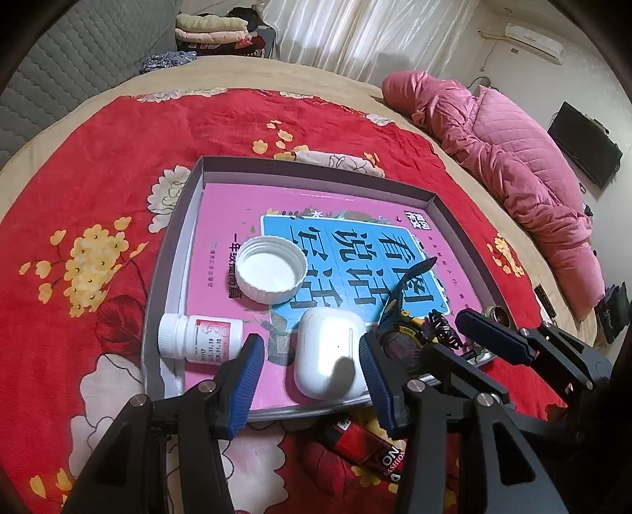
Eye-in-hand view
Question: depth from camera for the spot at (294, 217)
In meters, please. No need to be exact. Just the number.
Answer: 0.22

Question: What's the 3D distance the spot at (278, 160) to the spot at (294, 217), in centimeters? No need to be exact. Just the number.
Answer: 7

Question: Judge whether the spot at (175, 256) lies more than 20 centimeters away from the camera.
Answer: No.

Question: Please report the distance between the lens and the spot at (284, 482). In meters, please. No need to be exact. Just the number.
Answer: 0.10

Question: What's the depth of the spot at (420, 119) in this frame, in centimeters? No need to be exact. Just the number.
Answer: 71

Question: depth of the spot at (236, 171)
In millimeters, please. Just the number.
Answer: 226

